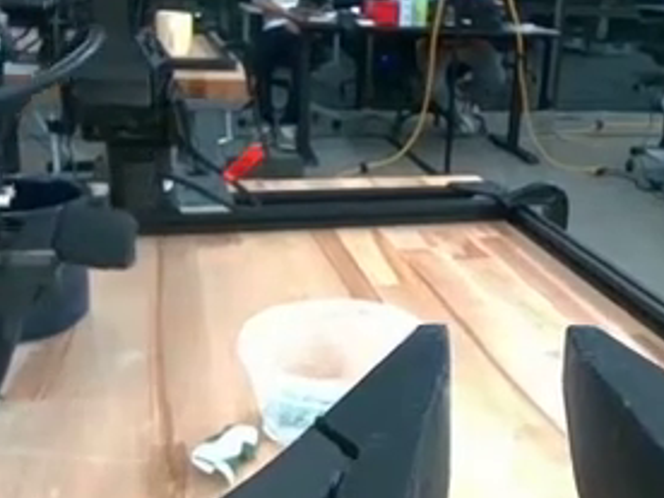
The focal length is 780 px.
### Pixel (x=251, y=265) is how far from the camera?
Relative to the camera, pixel (x=251, y=265) sits at a depth of 67.3 cm.

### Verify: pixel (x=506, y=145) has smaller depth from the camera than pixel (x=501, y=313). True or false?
false

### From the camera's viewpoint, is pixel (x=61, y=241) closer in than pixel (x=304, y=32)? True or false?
true

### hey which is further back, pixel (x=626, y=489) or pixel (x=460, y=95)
Seen from the camera, of pixel (x=626, y=489) and pixel (x=460, y=95) the further one is pixel (x=460, y=95).

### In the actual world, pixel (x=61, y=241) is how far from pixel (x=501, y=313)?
A straight line from pixel (x=61, y=241) to pixel (x=501, y=313) would be 31.9 cm long.

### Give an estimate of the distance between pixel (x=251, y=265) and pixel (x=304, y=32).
A straight line from pixel (x=251, y=265) to pixel (x=304, y=32) would be 310.3 cm long.

